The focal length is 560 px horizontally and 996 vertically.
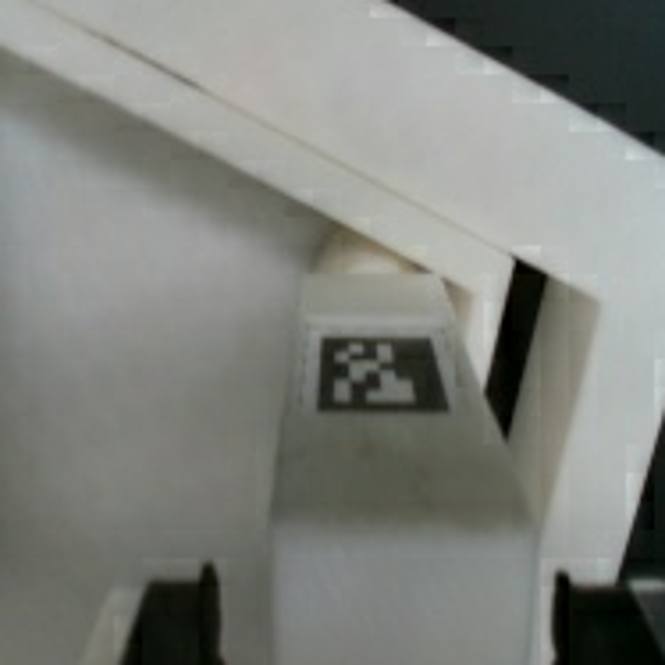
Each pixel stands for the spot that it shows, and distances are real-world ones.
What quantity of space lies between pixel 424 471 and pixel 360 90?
6.3 cm

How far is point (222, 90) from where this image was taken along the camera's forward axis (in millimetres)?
116

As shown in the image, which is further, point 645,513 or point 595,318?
point 645,513

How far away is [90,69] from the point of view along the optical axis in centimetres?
11.6

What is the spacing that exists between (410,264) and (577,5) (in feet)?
0.198

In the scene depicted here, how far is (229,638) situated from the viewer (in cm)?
17.1

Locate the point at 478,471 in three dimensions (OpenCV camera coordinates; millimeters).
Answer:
(17, 9, 64)

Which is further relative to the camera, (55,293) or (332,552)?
(55,293)

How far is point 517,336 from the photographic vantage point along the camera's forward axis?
15.3cm

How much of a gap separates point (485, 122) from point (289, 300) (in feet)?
0.196

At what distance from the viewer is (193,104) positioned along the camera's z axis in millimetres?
117

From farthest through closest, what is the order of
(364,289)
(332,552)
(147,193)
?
(147,193) → (364,289) → (332,552)

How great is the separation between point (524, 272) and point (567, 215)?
31 mm

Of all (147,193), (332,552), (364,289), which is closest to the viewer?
(332,552)

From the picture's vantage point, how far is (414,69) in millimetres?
115

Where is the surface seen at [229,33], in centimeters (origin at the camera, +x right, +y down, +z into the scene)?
(-2.1, -3.4, 11.4)

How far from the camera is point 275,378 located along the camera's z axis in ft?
0.513

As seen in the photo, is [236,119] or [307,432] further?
[236,119]

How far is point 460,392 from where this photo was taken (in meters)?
0.078

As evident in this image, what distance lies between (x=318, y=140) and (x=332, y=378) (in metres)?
0.046

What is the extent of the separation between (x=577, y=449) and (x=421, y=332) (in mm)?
55

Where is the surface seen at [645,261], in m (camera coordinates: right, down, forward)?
(0.068, -0.009, 0.121)

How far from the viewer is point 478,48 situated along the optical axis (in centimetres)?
14.2
